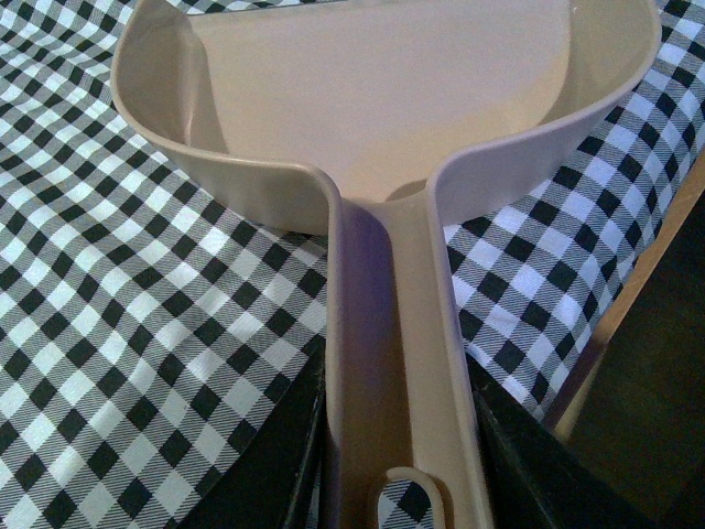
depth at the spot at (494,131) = 7.2 inches
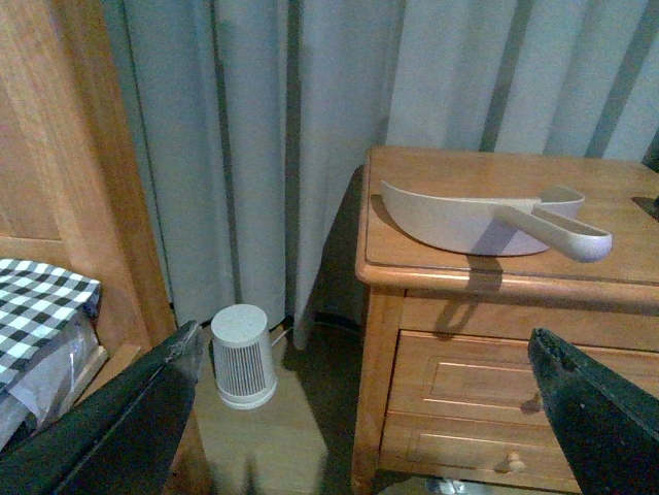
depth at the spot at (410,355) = 19.7 inches
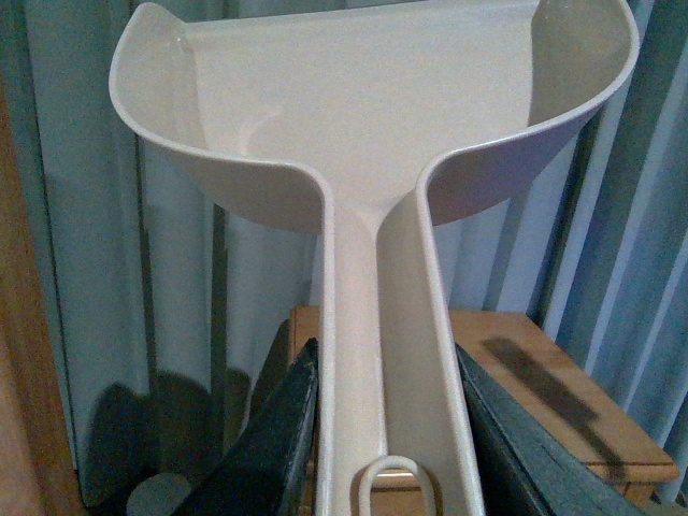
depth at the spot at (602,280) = 32.9 inches
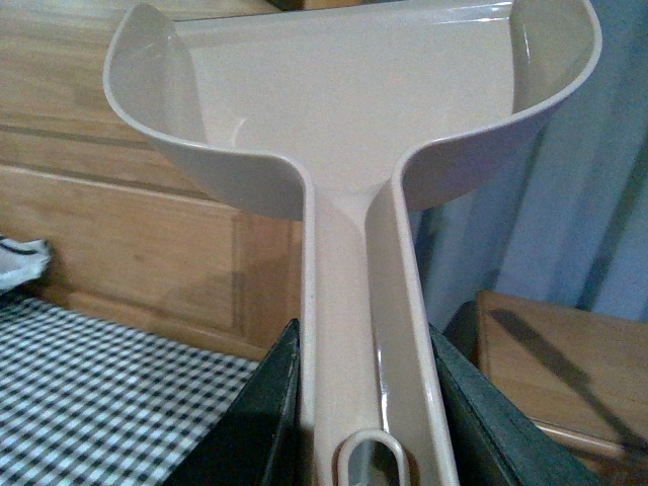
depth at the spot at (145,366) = 22.7 inches
